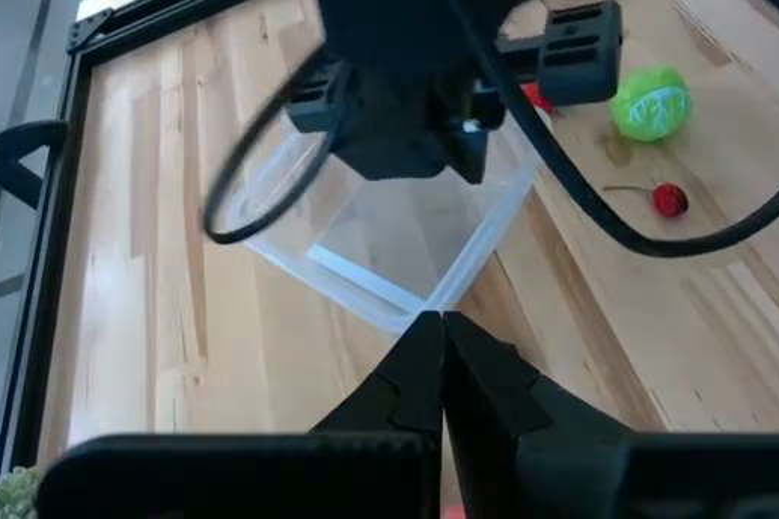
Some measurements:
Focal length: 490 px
What two moves in the plane perpendicular to the gripper's axis would put the TCP in line with the bright green ball? -> It needs 0.152 m to the right and 0.041 m up.
Quick one: depth of the bright green ball? -> Approximately 0.317 m.
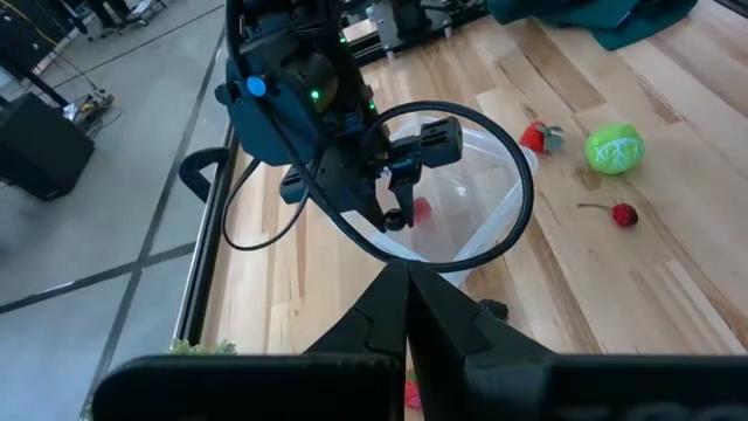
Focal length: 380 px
Quick one: depth of the bright green ball? -> Approximately 0.358 m.
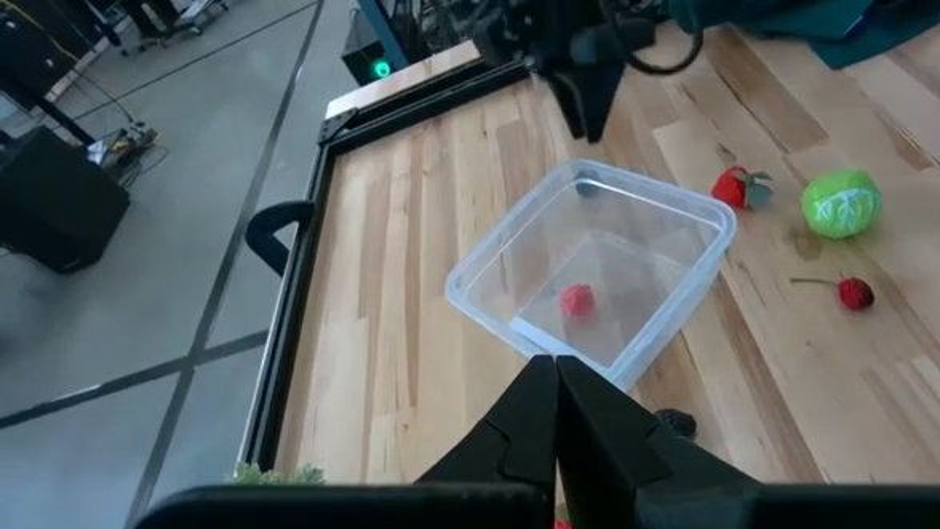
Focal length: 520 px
Quick one: depth of the red strawberry located at (740, 190)? -> Approximately 0.422 m.
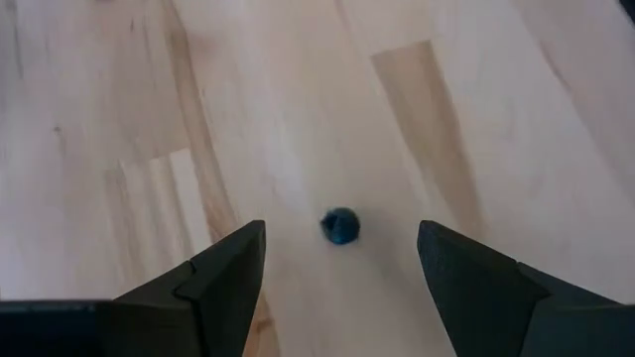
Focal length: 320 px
Quick one: depth of the small dark blue berry? -> Approximately 0.138 m.
